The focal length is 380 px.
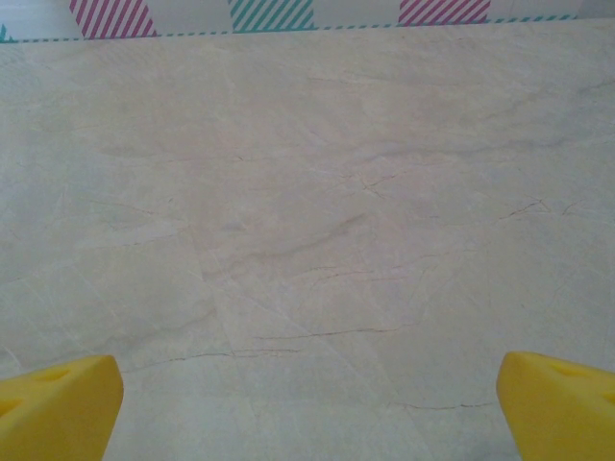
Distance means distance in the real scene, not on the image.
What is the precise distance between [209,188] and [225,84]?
0.415 ft

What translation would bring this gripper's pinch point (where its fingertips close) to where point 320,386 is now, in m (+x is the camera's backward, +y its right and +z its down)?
(-0.066, 0.006, 0.030)

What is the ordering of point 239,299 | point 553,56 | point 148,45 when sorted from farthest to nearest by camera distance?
point 148,45 > point 553,56 > point 239,299

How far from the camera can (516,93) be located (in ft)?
0.919

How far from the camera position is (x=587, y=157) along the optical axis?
23.1cm

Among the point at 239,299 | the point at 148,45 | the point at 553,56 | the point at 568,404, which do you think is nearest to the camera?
the point at 568,404

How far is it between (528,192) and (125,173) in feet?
0.834

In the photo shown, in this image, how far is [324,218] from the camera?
8.57 inches

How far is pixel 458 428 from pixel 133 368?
0.140m

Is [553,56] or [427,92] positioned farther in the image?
[553,56]

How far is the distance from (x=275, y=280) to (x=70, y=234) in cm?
13.0

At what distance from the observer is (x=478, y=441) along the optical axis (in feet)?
0.466

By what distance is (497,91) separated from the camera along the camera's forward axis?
0.928 feet

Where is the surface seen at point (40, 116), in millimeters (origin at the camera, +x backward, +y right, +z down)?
(-308, -216, -95)

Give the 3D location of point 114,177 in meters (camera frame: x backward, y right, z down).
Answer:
(-0.254, -0.127, -0.037)

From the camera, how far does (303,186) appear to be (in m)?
0.236

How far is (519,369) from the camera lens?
0.278 ft

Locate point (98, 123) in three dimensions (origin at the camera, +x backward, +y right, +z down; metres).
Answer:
(-0.296, -0.161, -0.086)

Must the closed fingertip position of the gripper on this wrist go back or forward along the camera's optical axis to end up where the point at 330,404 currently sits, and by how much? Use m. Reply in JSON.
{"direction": "forward", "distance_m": 0.062}

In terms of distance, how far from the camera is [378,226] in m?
0.212

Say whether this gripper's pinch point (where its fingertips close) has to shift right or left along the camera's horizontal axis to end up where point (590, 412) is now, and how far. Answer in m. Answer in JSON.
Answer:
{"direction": "right", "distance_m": 0.048}

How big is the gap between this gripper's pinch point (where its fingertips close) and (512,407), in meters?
0.048

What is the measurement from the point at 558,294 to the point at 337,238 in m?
0.109

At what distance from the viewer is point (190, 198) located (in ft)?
0.772

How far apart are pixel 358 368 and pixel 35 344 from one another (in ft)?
0.505

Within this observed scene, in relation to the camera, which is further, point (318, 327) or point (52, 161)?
point (52, 161)

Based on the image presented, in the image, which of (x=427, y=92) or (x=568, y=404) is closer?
(x=568, y=404)
